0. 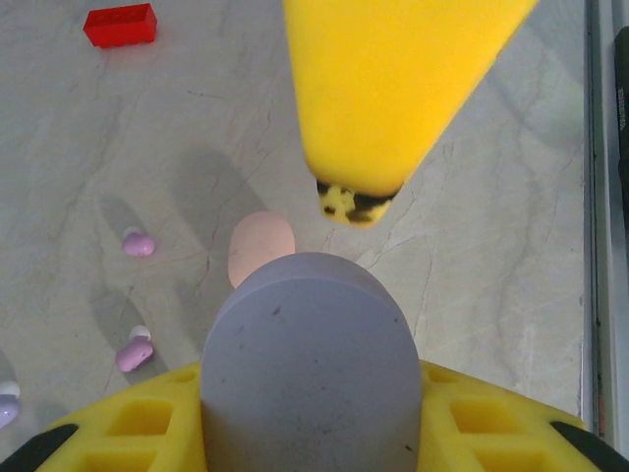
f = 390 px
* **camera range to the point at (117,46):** 397 mm.
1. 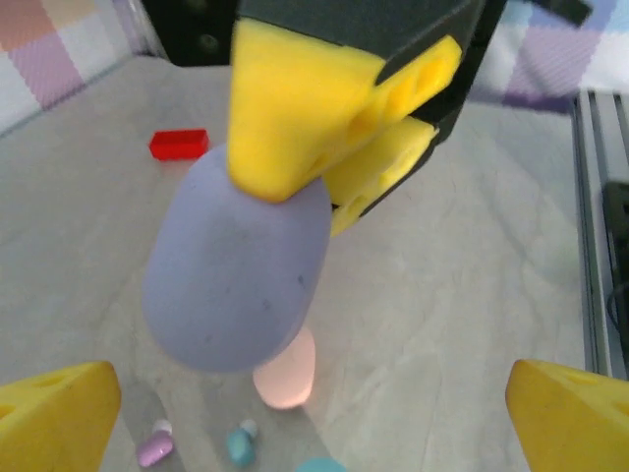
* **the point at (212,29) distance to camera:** 152 mm.
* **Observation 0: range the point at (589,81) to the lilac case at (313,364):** 380 mm.
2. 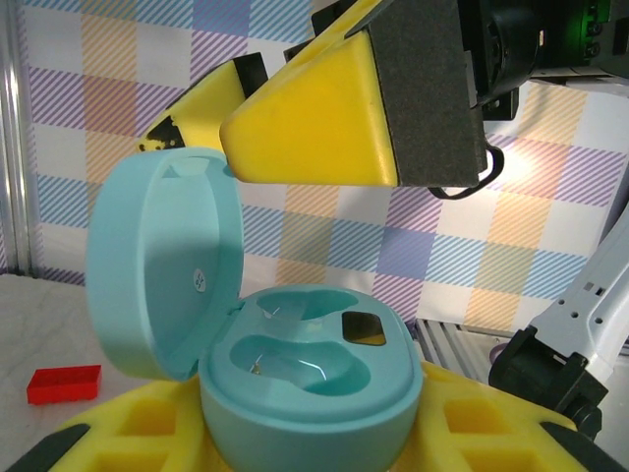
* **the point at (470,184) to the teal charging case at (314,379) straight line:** 65 mm.
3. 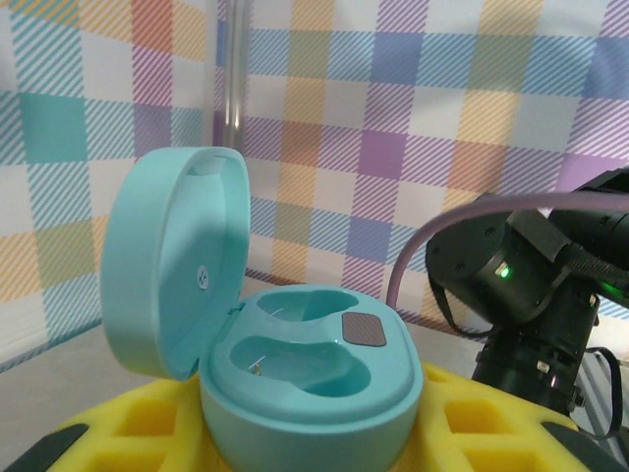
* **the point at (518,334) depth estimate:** 254 mm.
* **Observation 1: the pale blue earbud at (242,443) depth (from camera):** 235 mm.
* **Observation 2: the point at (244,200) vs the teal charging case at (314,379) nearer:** The teal charging case at (314,379).
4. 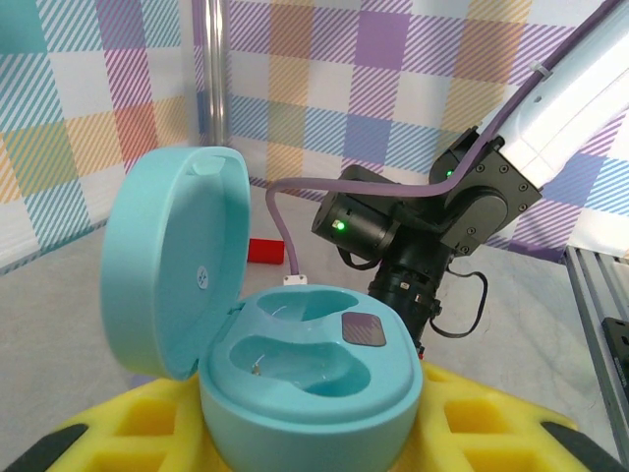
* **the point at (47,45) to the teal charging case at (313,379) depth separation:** 435 mm.
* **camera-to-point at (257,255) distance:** 562 mm.
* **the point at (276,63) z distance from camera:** 765 mm.
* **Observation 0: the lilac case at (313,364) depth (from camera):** 64 mm.
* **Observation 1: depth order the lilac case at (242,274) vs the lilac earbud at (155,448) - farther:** The lilac earbud.
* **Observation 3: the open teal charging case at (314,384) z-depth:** 71 mm.
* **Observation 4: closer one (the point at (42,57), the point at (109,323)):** The point at (109,323).
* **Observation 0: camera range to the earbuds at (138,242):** 263 mm.
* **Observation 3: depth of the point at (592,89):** 609 mm.
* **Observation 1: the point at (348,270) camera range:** 338 mm.
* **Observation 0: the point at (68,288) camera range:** 265 mm.
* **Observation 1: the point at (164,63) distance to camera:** 671 mm.
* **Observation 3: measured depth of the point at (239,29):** 791 mm.
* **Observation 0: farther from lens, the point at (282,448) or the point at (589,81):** The point at (589,81).
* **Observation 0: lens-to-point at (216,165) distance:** 307 mm.
